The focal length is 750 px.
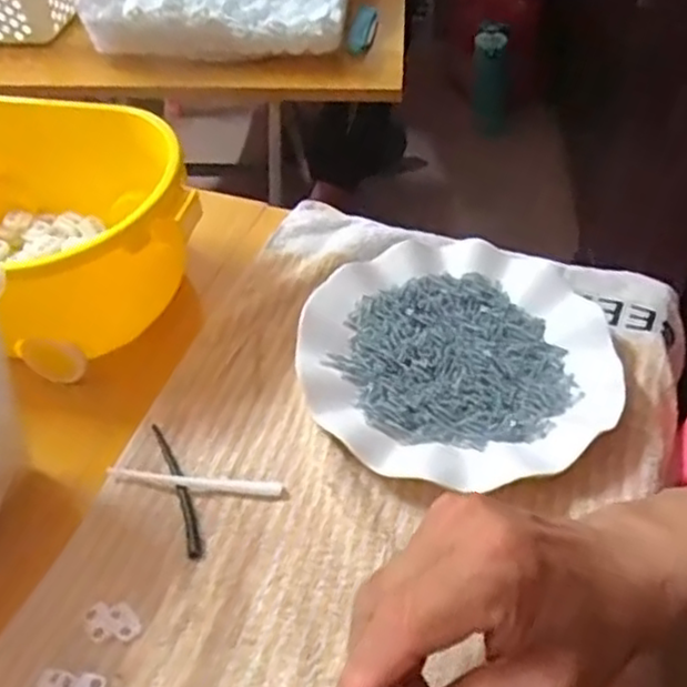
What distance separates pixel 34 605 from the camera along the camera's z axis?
0.392m

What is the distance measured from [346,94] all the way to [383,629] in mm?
571

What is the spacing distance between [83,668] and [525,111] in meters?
1.199

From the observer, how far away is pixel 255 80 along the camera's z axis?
734 mm

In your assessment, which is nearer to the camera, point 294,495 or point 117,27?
point 294,495

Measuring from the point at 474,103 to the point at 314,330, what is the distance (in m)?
0.986

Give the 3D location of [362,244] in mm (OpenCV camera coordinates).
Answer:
(13, -70, 529)

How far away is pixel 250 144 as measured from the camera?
1.365 meters

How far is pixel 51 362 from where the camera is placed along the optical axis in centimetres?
45.9

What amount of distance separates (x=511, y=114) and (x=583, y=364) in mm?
986

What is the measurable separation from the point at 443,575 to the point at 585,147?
1270 mm

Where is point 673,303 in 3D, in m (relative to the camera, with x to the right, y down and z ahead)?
(0.222, -0.028, 0.507)

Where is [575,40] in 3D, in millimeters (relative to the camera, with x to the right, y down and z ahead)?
(421, -548, 1312)

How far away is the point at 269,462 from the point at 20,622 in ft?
0.468

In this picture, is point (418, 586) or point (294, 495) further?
point (294, 495)

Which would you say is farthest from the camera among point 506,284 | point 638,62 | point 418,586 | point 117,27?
point 638,62

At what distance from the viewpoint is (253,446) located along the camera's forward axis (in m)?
0.437

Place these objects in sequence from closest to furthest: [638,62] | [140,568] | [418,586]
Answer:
[418,586] → [140,568] → [638,62]

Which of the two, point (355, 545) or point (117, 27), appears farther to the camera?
point (117, 27)

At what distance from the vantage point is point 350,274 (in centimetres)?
49.6

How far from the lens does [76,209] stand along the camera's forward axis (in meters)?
0.552

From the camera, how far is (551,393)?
43.9 centimetres

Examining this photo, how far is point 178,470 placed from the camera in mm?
426
